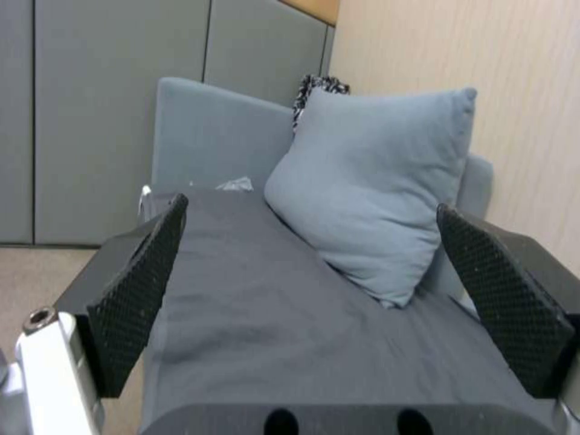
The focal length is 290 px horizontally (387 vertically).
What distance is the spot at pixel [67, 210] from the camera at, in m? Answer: 1.10 metres
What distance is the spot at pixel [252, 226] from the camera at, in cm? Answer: 80 centimetres
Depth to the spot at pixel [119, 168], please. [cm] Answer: 114 centimetres
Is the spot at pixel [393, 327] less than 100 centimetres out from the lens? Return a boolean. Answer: True
